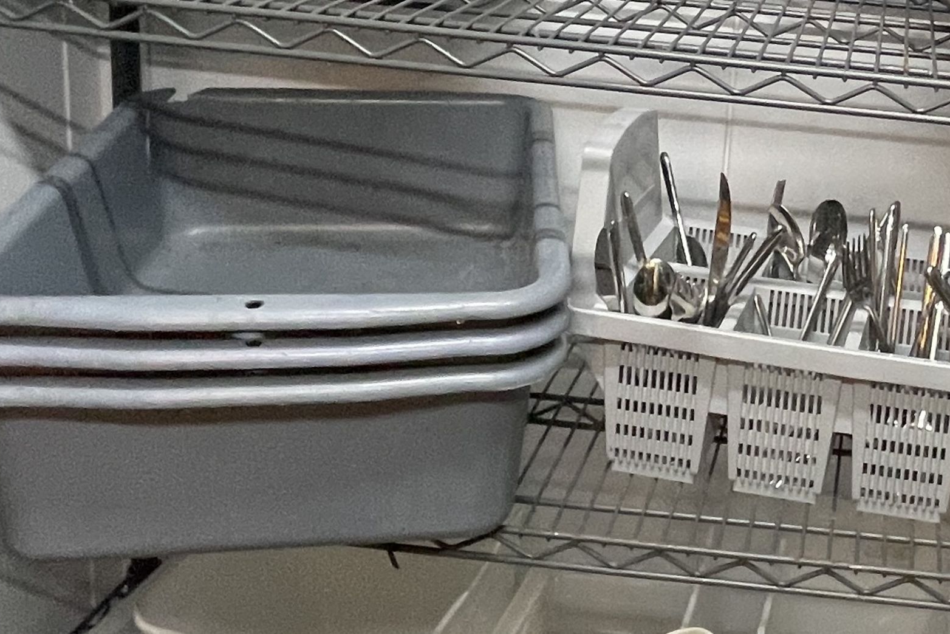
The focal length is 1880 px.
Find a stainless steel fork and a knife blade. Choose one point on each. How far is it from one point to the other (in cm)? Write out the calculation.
Stainless steel fork: at (854, 289), depth ~ 128.0 cm
Knife blade: at (718, 248), depth ~ 127.6 cm
Offset in the image plane ~ 9.7 cm
Depth offset = 128.0 - 127.6 = 0.4 cm
Straight-line distance = sqrt(offset in the image plane**2 + depth offset**2) = sqrt(9.7**2 + 0.4**2) = 9.7 cm
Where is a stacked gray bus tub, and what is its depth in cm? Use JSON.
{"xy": [261, 324], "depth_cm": 112.1}
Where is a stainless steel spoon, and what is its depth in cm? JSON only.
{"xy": [649, 270], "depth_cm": 125.4}
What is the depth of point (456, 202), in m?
1.50
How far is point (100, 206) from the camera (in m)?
1.38
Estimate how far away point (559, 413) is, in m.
1.47
